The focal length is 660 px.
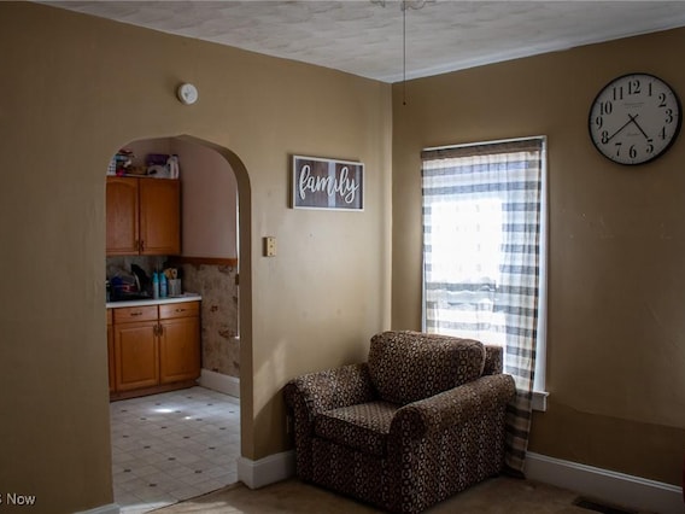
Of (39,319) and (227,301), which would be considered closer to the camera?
(39,319)

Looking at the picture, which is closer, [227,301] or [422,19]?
[422,19]

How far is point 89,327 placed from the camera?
10.4 feet

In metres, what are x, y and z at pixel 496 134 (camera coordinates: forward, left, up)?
(3.96, -0.92, 0.73)

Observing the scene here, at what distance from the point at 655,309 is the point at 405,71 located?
2.12 metres

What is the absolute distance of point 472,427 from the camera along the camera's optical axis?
3582 mm

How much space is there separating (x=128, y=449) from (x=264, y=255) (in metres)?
1.75

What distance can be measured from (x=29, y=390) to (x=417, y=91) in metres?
2.88

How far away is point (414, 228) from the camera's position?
14.4 feet

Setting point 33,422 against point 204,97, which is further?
point 204,97

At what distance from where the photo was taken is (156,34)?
11.1ft

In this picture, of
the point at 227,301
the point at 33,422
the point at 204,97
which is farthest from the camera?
the point at 227,301

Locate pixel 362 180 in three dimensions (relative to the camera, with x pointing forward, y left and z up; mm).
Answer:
(4354, -131, 502)

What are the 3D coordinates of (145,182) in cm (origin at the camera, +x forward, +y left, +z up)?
(607, 179, 67)

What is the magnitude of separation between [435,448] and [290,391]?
93 centimetres

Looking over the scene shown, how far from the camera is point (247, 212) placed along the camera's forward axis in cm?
378

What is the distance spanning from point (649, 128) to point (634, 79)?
28 cm

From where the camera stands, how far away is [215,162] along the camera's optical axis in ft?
19.4

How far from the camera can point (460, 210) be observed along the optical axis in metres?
4.09

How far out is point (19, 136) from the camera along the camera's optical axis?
294 cm

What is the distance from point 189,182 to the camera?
20.5ft

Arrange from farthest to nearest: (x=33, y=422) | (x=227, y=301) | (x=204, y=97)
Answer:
(x=227, y=301), (x=204, y=97), (x=33, y=422)

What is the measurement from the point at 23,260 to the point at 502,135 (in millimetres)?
2654
